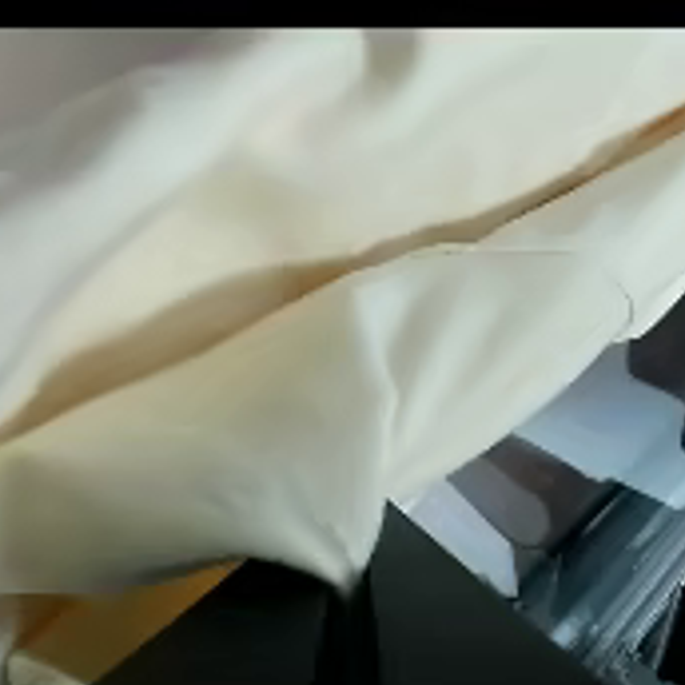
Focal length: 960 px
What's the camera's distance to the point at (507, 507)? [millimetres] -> 483
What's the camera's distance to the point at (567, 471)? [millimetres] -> 534
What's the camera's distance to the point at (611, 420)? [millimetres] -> 563
